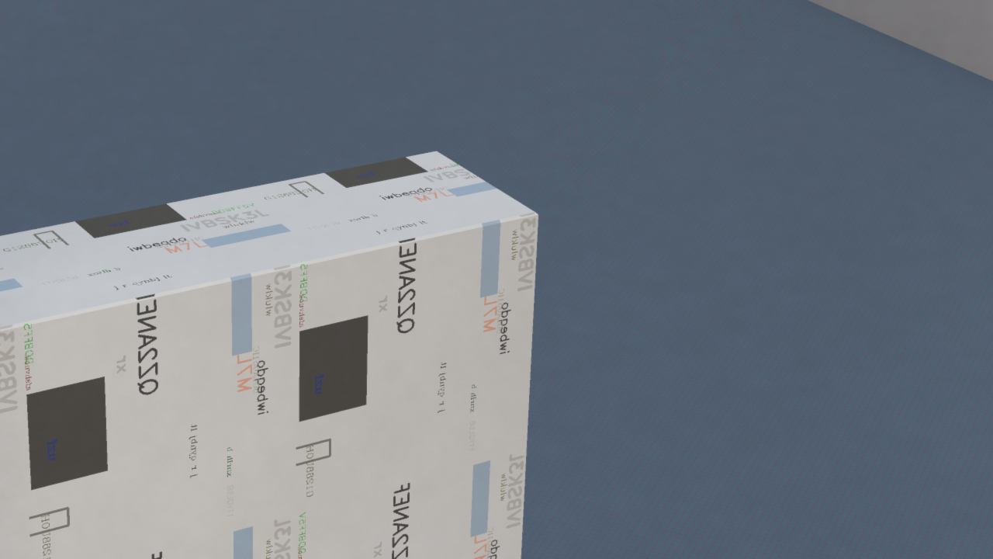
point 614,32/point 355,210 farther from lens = point 614,32
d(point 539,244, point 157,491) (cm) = 274
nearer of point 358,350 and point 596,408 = point 358,350
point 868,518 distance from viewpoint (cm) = 270
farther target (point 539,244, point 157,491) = point 539,244
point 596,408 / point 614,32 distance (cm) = 150
